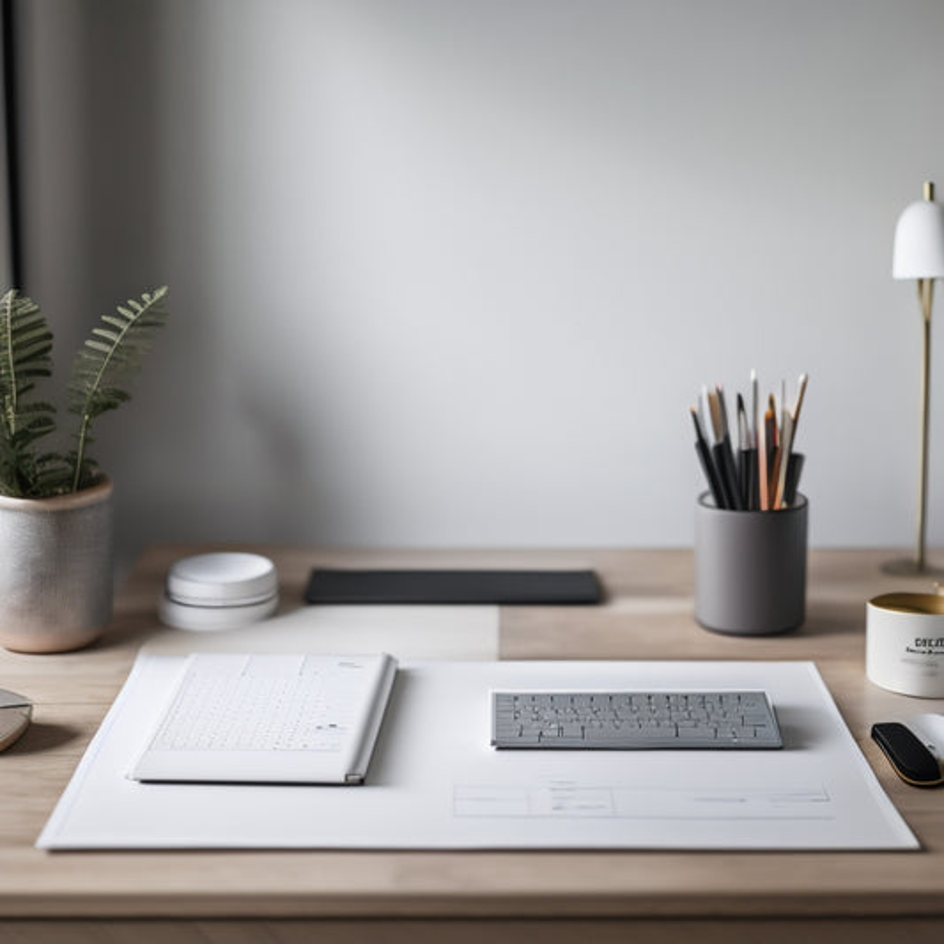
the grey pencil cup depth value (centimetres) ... 178
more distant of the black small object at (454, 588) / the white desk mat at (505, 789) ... black small object
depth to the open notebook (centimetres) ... 157
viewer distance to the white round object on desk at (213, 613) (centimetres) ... 181
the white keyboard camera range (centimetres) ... 157
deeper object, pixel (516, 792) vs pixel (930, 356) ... pixel (930, 356)
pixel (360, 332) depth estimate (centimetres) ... 203
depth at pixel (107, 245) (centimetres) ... 202
